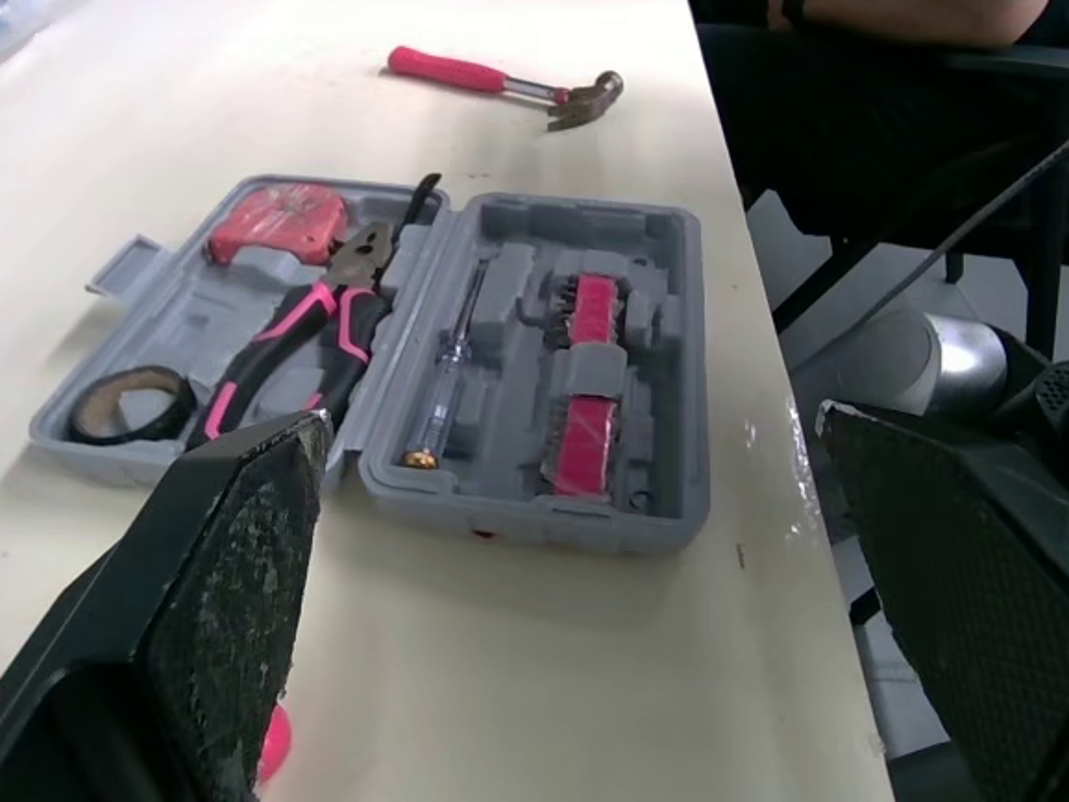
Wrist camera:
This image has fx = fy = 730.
Suppose a toy car drives from the black tape roll straight to the photo's right side. Does it have to cross the middle of the photo? yes
Which side of centre, left or right, is the only one the black tape roll is present in? left
